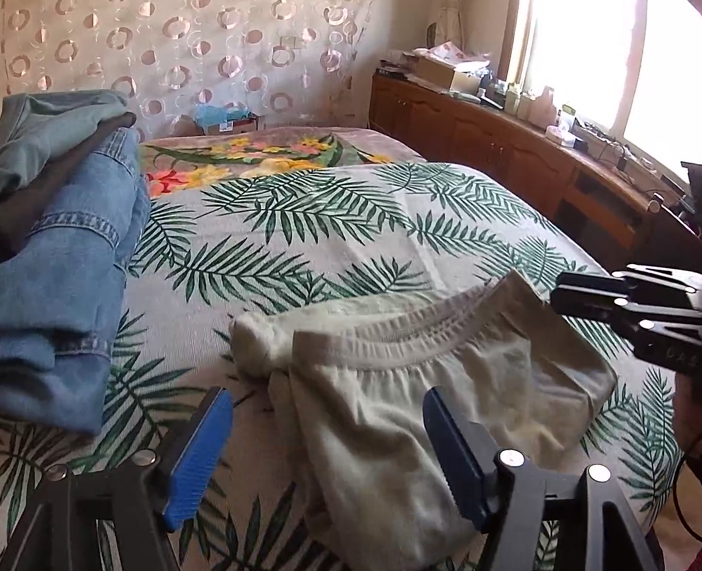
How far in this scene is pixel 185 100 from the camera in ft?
4.90

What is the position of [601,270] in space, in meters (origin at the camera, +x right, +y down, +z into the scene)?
(0.308, -0.026, 0.319)

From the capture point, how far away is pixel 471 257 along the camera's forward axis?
28.2 cm

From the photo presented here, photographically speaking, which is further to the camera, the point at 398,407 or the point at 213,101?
the point at 213,101

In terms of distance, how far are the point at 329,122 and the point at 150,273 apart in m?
2.04

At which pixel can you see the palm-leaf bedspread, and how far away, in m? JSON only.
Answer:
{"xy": [293, 250], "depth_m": 0.259}

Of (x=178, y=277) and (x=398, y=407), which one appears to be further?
(x=178, y=277)

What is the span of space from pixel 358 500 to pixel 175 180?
41.46 inches

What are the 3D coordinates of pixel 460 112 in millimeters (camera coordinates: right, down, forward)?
(561, -877, 1446)

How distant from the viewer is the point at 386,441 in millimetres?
114

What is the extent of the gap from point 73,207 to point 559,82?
2.04 meters

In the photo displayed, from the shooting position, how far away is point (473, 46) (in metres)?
1.54

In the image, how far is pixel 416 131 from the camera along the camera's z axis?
1.76m

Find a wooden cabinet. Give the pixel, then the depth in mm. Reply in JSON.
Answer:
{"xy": [495, 144], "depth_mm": 1333}

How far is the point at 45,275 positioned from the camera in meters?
0.11

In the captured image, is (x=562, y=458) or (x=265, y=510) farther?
(x=562, y=458)

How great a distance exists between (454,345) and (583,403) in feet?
0.31

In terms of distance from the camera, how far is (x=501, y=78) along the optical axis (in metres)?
1.50

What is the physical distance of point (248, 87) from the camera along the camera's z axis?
1624 millimetres
